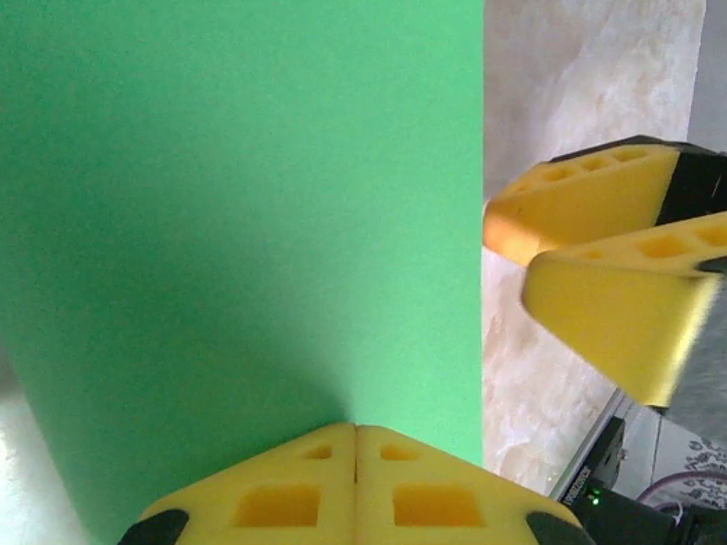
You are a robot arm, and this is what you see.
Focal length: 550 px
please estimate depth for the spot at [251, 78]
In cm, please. About 8.2 centimetres.
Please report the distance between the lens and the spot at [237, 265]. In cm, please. About 8.8 centimetres.
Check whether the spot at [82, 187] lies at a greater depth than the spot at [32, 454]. No.
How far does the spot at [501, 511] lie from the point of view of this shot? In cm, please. About 6.5 centimetres.
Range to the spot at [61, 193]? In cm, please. About 7.7 centimetres.
